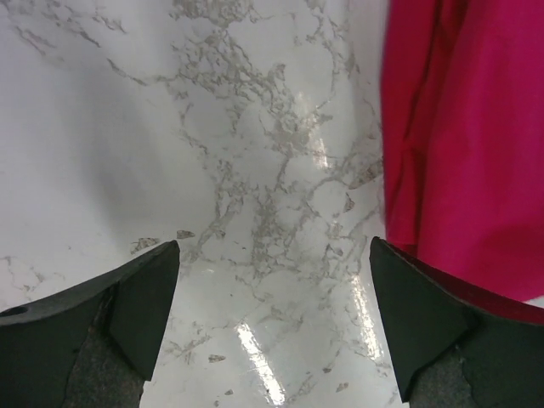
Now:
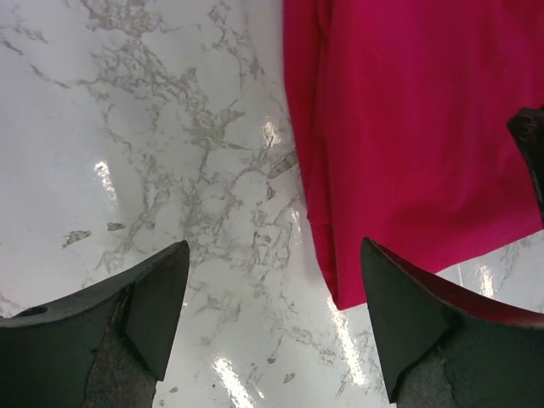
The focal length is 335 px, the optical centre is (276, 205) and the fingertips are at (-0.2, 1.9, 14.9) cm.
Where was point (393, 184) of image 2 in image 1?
[493, 204]
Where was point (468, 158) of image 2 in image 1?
out of view
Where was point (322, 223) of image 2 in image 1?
[407, 242]
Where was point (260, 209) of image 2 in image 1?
[336, 221]
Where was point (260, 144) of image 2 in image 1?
[345, 152]
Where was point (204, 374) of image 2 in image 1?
[259, 380]
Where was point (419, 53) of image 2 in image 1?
out of view
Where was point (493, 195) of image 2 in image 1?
out of view
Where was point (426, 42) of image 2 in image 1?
out of view
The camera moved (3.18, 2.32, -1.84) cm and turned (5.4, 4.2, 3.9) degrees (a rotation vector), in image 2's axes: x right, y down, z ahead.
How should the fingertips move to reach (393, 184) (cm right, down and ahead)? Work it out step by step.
Same point in image 1: (493, 204)
Lens distortion: small
With the camera's turn undone = (493, 204) rotated by (-5.4, -4.2, -3.9) degrees = (461, 222)
Parallax in x = 461 - 393 = 68 px
Pixels from centre = 461 - 276 = 185 px
Depth = (focal length * move right - pixels from centre * move ahead) / parallax = (335 * 3.18 - 185 * (-1.84)) / 68 = (1065.3 - (-340.4)) / 68 = 1405.7 / 68 = 20.7 cm
Right of the camera = (x - centre x) * depth / focal length = (393 - 276) * 20.7 / 335 = 7.2 cm
Down from the camera = (y - centre y) * depth / focal length = (184 - 205) * 20.7 / 335 = -1.3 cm
Offset = (right, down, depth) - fingertips = (7.2, -1.3, 20.7) - (-0.2, 1.9, 14.9) = (7.4, -3.2, 5.8) cm
Between the fingers? no
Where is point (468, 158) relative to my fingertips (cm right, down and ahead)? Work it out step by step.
Same point in image 1: out of view, so can't triangulate
Depth by eye ~ 21.4 cm
Right of the camera = (x - centre x) * depth / focal length = (468 - 276) * 21.4 / 335 = 12.3 cm
Down from the camera = (y - centre y) * depth / focal length = (158 - 205) * 21.4 / 335 = -3.0 cm
Offset = (right, down, depth) - fingertips = (12.3, -3.0, 21.4) - (-0.2, 1.9, 14.9) = (12.5, -4.9, 6.5) cm
Between the fingers? no
